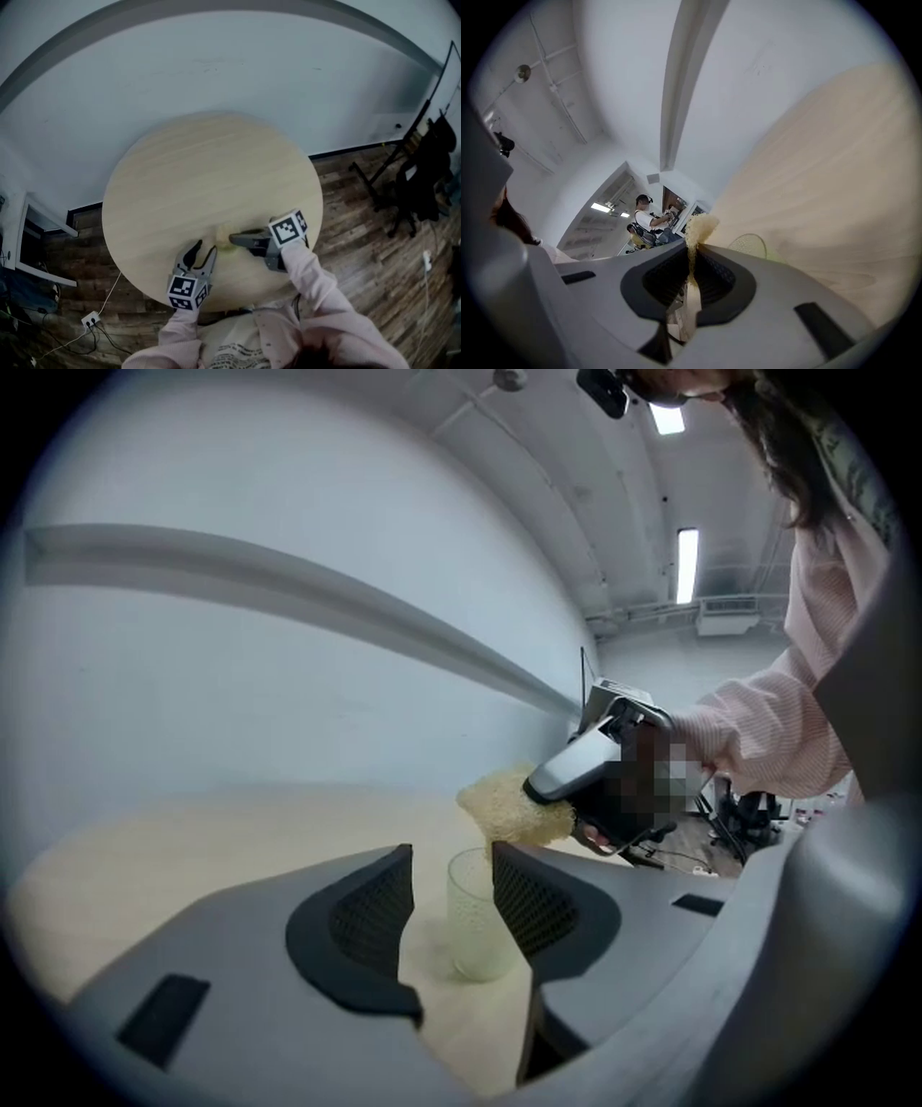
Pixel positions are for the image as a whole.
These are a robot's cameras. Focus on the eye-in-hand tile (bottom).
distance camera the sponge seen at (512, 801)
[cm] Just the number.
13.6
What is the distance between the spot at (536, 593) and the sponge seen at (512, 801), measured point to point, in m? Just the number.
1.964
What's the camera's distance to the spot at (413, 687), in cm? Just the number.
94.3
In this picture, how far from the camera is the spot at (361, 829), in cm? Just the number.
40.1
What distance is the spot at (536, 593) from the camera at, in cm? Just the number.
155.5
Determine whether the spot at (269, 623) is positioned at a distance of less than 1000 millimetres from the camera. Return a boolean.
true
